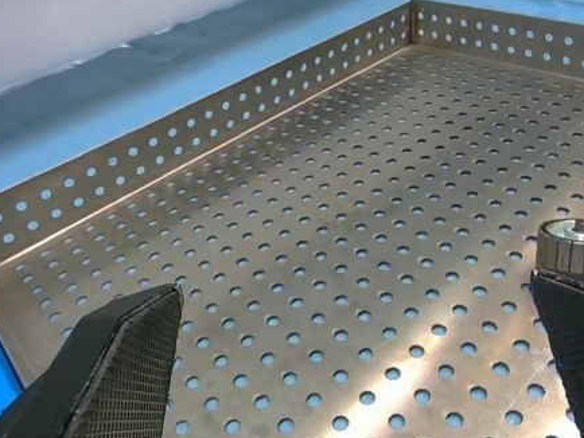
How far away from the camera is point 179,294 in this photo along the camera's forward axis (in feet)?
0.343

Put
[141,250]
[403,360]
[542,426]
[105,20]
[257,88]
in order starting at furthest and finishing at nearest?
[105,20] → [257,88] → [141,250] → [403,360] → [542,426]

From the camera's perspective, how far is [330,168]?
36.1cm

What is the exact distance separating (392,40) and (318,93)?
3.79 inches

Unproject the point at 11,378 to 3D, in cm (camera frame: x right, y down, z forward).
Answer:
(-10.2, 5.8, 19.2)

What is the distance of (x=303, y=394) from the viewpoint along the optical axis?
0.224 metres

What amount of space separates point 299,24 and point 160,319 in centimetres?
56.5

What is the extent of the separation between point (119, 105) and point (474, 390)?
0.412 meters

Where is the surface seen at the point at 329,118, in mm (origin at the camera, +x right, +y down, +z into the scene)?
(29, -79, 416)

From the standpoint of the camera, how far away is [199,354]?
0.250m

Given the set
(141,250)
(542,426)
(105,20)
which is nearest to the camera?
(542,426)

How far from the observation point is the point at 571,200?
0.293 meters

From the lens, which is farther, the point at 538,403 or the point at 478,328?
the point at 478,328

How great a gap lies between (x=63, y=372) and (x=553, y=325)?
8.3 cm

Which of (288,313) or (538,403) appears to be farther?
(288,313)

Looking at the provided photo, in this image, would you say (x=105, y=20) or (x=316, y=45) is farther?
(x=105, y=20)

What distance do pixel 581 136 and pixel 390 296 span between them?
0.184 meters

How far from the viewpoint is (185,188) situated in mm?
371

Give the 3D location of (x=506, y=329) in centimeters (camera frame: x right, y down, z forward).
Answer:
(9.6, 5.0, 23.4)

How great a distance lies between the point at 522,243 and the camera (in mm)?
272

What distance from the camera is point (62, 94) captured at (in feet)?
1.773

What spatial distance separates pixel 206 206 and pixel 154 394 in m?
0.268

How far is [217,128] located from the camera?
40.2 centimetres
